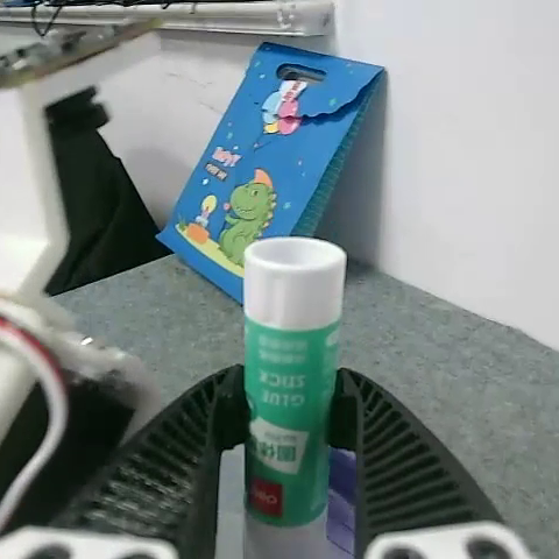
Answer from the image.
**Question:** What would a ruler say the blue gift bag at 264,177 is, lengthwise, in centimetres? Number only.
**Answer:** 27.4

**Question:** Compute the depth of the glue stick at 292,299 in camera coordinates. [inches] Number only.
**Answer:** 4.1

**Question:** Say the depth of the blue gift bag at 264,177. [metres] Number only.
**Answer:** 0.572

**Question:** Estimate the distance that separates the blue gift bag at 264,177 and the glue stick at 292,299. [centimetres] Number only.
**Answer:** 48.4

